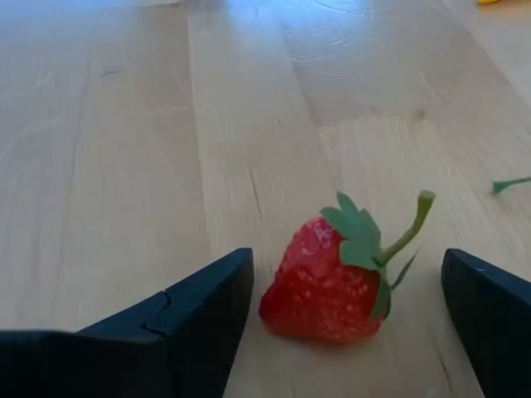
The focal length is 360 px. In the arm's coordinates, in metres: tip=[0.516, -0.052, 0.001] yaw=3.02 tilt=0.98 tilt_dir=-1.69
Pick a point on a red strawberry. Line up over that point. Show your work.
Red strawberry: at (331, 284)
Where the gripper would land: (350, 264)
Offset right in the picture ≈ -0.006 m
Offset up in the picture ≈ -0.013 m
Picture right, in the arm's axes = (cos(yaw), sin(yaw)) = (cos(3.02), sin(3.02)) = (-0.993, 0.121)
Picture up, in the arm's axes = (-sin(yaw), cos(yaw)) = (-0.121, -0.993)
Move = offset right · picture right + offset up · picture up = -0.006 · (-0.993, 0.121) + (-0.013) · (-0.121, -0.993) = (0.008, 0.012) m
Goal = tip + move = (0.516, -0.052) + (0.008, 0.012) = (0.524, -0.040) m
Length of the move = √(0.008² + 0.012²) = 0.014 m
Already lined up (within 0.02 m)? 0.014 < 0.02, so yes
